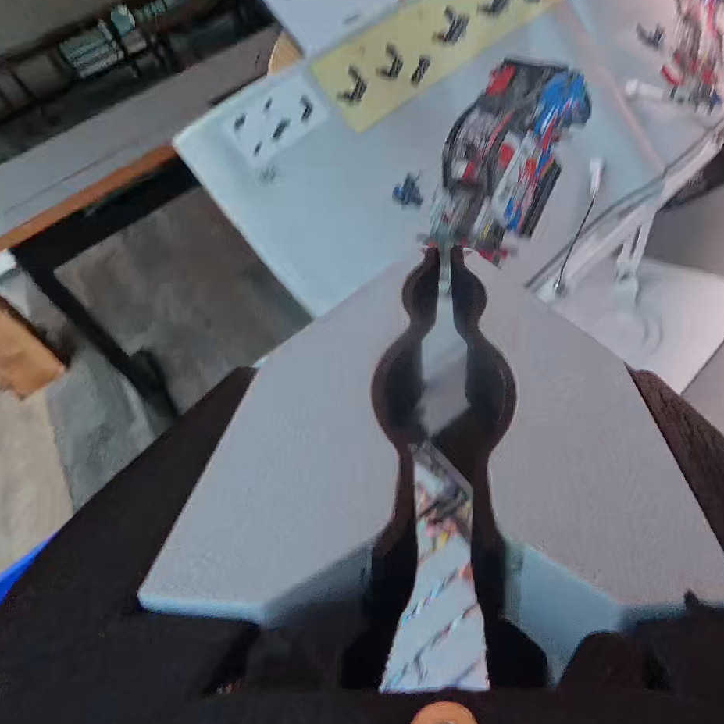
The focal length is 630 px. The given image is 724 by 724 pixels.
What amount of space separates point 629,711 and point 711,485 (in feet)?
0.107

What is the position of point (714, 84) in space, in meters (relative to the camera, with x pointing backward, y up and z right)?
(-0.428, 0.210, 0.267)

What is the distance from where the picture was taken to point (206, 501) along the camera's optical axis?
79 mm

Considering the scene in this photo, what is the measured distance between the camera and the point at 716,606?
0.203 feet

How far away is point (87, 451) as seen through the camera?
2.079 m

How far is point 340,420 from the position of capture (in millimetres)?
88

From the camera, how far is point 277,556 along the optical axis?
0.238 feet

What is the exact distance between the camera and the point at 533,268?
1.273 feet

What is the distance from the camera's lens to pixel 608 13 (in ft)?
1.283

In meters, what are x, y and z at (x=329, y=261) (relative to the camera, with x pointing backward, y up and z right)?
(-0.361, 0.059, -0.016)

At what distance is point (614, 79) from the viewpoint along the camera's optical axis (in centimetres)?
39.8

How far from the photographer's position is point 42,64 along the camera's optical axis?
329.6 centimetres

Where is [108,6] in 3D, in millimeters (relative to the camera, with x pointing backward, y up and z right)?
(-3219, 1786, -1236)
